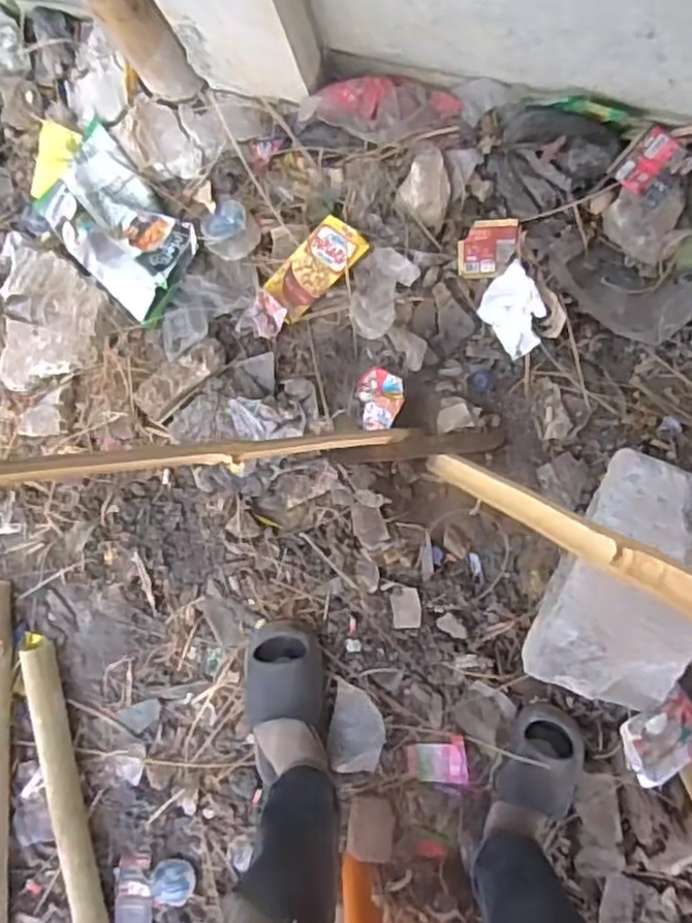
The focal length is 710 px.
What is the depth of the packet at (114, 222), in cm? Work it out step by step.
Edge pixels: (42, 123), (180, 276)
True size: about 32.0 cm
Size in the image = sqrt((180 - 42)^2 + (276 - 123)^2) = 206 px
Distance = focal length * true size / size in the image = 710 * 32.0 / 206 = 110.3 cm
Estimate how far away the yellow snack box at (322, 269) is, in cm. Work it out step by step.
Edge pixels: (268, 313), (354, 228)
True size: about 18.6 cm
Size in the image = sqrt((354 - 268)^2 + (313 - 228)^2) = 121 px
Distance = focal length * true size / size in the image = 710 * 18.6 / 121 = 109.1 cm
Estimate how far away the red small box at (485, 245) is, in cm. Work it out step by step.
Edge pixels: (457, 242), (520, 242)
True size: about 9.3 cm
Size in the image = 520 - 457 = 63 px
Distance = focal length * true size / size in the image = 710 * 9.3 / 63 = 104.8 cm
